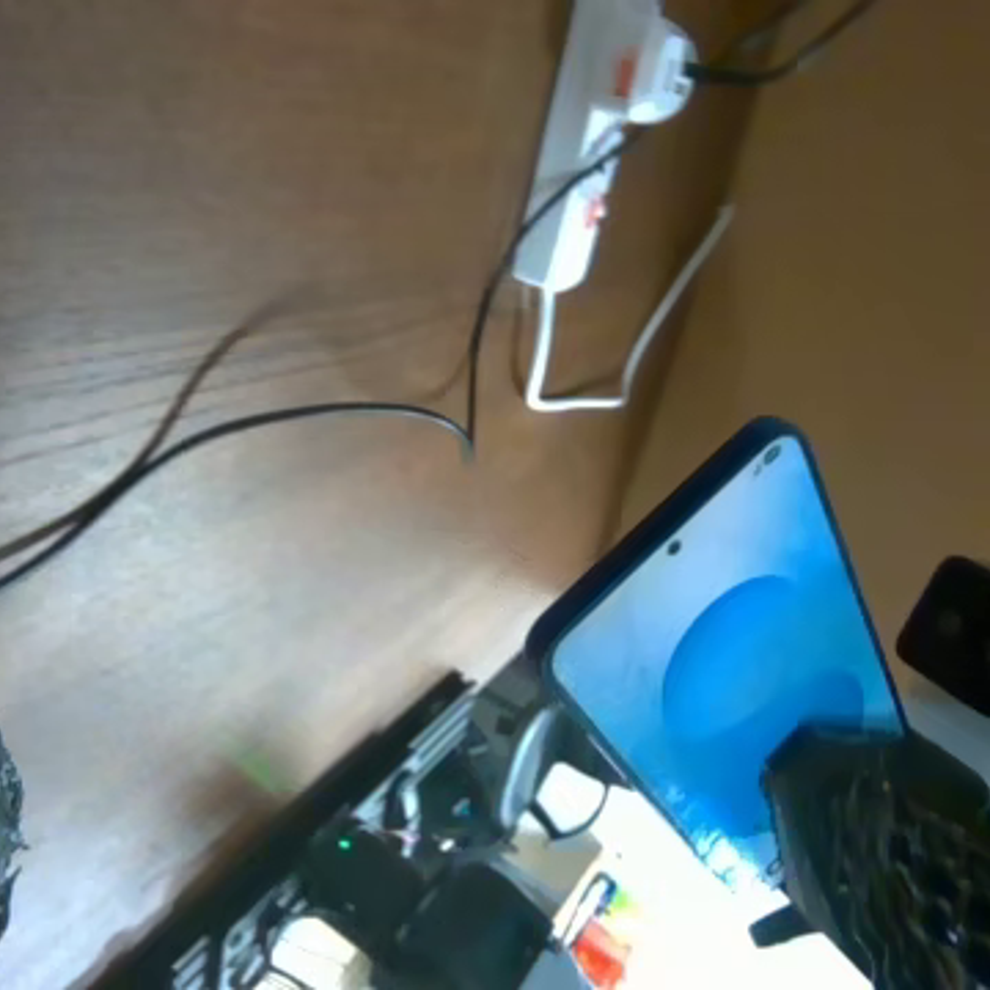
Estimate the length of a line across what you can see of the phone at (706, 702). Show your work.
Real span: about 7.4 cm
Opposite edges: (628, 776), (852, 568)
Span in the image = sqrt((852 - 628)^2 + (776 - 568)^2) = 306 px
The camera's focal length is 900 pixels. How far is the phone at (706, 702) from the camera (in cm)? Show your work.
Distance = focal length * real span / span in the image = 900 * 7.4 / 306 = 21.8 cm
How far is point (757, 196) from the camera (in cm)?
82.4
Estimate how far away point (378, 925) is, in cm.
53.9
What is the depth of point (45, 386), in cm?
28.4
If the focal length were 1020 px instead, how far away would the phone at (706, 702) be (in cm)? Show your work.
Distance = focal length * real span / span in the image = 1020 * 7.4 / 306 = 24.7 cm
